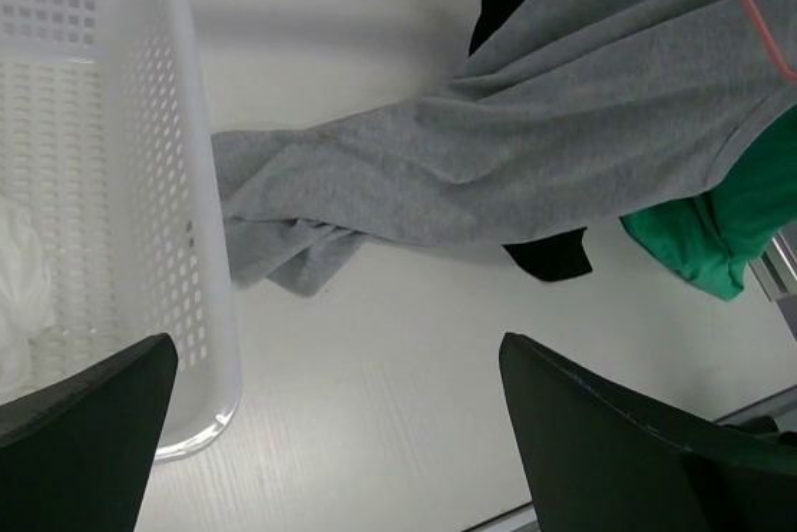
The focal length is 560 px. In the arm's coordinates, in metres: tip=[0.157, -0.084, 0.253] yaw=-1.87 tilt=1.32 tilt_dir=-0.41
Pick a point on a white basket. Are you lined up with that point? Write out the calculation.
White basket: at (40, 58)
Where the gripper would land if it went straight down: (218, 425)
Gap right in the image ≈ -0.137 m
Gap up in the image ≈ 0.270 m
Image right, in the arm's axes = (cos(yaw), sin(yaw)) = (cos(-1.87), sin(-1.87)) = (-0.295, -0.956)
Image up, in the arm's axes = (-sin(yaw), cos(yaw)) = (0.956, -0.295)
Move = gap right × image right + gap up × image up = -0.137 × (-0.295, -0.956) + 0.270 × (0.956, -0.295) = (0.299, 0.051) m
Goal = tip + move = (0.157, -0.084) + (0.299, 0.051) = (0.456, -0.033) m
Distance to move = √(0.299² + 0.051²) = 0.303 m
Lined up (within 0.02 m)? 0.303 ≥ 0.02, so no
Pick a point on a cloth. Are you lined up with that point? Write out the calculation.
Cloth: at (622, 89)
Where the gripper would land if it went straight down: (218, 425)
Gap right in the image ≈ 0.280 m
Gap up in the image ≈ 0.265 m
Image right, in the arm's axes = (cos(yaw), sin(yaw)) = (cos(-1.87), sin(-1.87)) = (-0.295, -0.956)
Image up, in the arm's axes = (-sin(yaw), cos(yaw)) = (0.956, -0.295)
Move = gap right × image right + gap up × image up = 0.280 × (-0.295, -0.956) + 0.265 × (0.956, -0.295) = (0.171, -0.346) m
Goal = tip + move = (0.157, -0.084) + (0.171, -0.346) = (0.328, -0.430) m
Distance to move = √(0.171² + (-0.346)²) = 0.386 m
Lined up (within 0.02 m)? 0.386 ≥ 0.02, so no
